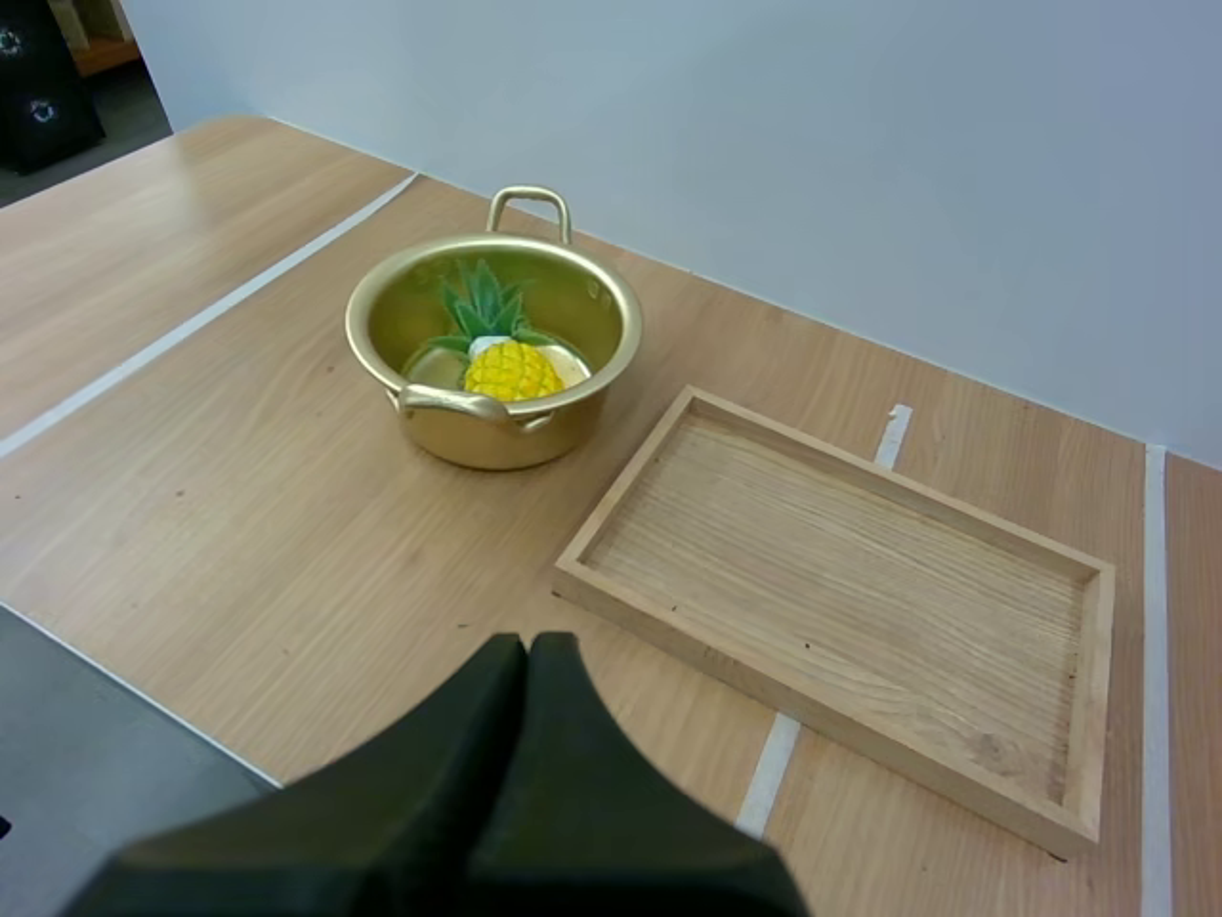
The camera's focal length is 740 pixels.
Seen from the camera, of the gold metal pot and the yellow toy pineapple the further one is the gold metal pot.
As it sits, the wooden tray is 0.024m tall.
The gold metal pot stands 0.091m high.
